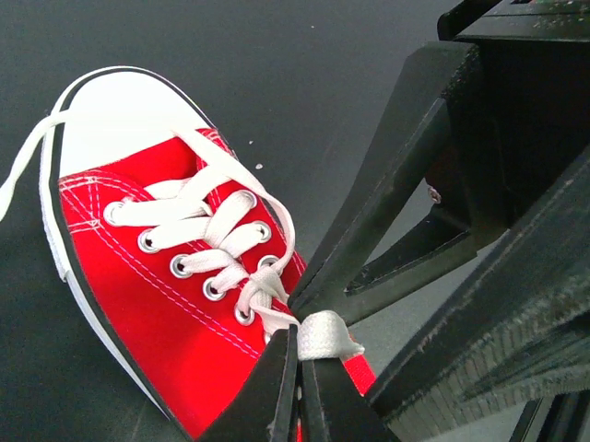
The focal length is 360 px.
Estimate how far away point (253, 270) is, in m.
0.141
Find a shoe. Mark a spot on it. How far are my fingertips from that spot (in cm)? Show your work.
Where the fingertips would meet: pixel (298, 348), depth ≈ 9.6 cm
Shoe: pixel (175, 258), depth ≈ 14.3 cm
Ahead = object depth - fingertip depth = 14.3 - 9.6 = 4.7 cm
Right of the fingertips ≈ -4.8 cm
Down from the fingertips ≈ -2.0 cm
Total distance = √(ahead² + right² + down²) = √(4.7² + (-4.8)² + (-2.0)²) = 7.0 cm
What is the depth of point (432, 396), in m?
0.061
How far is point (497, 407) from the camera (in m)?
0.070
